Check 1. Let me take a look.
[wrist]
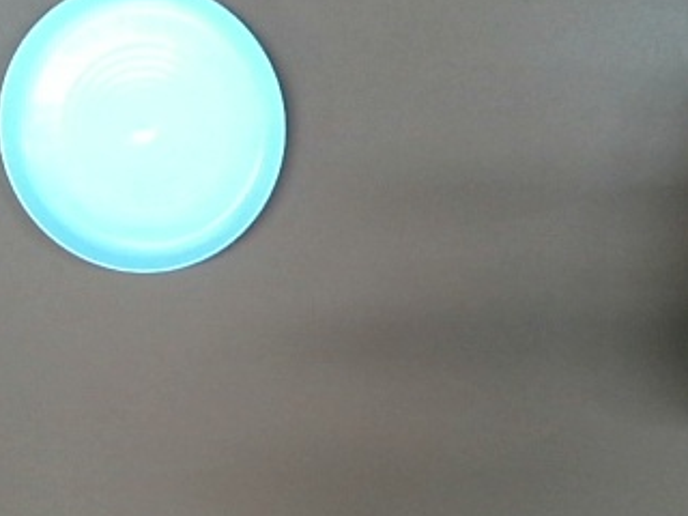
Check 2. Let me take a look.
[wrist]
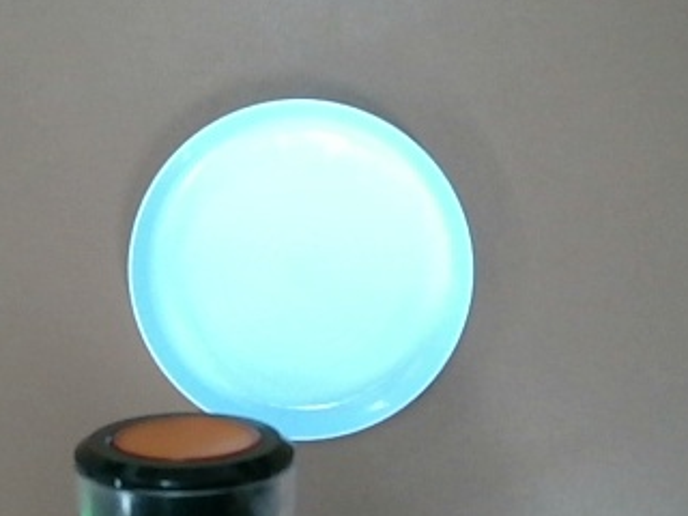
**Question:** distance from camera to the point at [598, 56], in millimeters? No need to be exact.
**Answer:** About 460 mm.

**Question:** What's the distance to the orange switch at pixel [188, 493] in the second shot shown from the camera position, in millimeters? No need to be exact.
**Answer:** About 120 mm.

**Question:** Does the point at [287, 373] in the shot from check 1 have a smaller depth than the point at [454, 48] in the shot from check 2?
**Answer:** No.

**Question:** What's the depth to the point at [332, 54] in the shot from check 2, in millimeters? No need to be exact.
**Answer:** About 457 mm.

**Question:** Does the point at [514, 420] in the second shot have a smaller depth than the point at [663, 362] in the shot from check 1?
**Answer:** Yes.

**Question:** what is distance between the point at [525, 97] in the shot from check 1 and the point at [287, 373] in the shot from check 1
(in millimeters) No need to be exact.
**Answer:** About 244 mm.

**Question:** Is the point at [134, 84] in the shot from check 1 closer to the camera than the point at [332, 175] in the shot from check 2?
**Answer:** No.

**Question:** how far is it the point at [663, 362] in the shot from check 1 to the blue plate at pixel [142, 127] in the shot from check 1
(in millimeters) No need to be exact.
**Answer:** About 395 mm.

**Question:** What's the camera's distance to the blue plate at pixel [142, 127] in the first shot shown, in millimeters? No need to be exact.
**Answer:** About 544 mm.

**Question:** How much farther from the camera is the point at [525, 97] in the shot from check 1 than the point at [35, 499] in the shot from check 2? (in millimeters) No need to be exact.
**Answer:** 89 mm.

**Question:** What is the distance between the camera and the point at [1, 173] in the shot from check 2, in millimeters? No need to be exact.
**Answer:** About 459 mm.

